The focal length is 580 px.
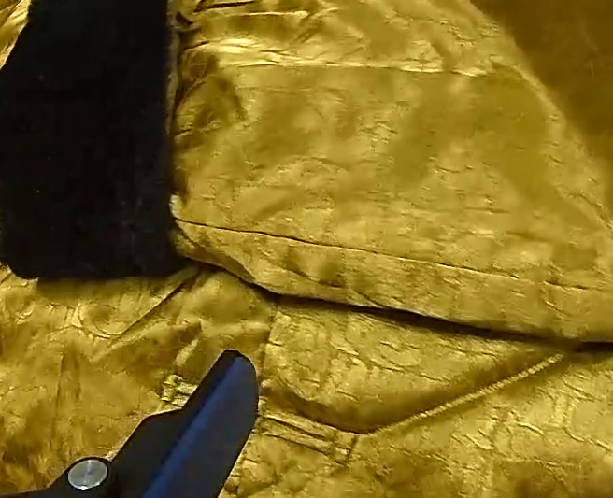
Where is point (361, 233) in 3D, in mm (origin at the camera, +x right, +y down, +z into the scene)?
(19, -5, 196)

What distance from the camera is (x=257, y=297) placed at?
0.23 metres

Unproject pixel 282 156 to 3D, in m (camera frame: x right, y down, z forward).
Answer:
(-0.009, -0.033, 0.208)

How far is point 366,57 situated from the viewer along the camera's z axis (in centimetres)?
22.0

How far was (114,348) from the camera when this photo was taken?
0.25 metres

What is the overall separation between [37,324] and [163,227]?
0.11 m

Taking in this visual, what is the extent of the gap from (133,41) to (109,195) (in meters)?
0.07

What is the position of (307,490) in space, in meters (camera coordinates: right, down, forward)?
(-0.003, 0.088, 0.199)

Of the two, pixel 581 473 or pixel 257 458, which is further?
pixel 257 458

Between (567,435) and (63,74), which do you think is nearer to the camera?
(567,435)

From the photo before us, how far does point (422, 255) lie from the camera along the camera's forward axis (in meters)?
0.19

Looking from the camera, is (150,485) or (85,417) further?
(85,417)

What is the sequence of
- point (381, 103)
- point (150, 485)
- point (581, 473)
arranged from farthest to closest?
point (381, 103) > point (581, 473) > point (150, 485)

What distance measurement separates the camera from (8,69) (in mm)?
244

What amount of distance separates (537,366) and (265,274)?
3.93 inches

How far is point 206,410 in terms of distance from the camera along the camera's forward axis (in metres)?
0.10

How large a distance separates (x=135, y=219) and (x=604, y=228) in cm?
17.5

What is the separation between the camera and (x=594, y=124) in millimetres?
179

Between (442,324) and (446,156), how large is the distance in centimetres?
6.0

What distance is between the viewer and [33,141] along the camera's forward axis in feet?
0.77

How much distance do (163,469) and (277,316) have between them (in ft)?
0.46

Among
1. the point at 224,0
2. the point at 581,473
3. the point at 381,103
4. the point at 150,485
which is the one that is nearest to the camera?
the point at 150,485

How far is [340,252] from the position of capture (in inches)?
7.74
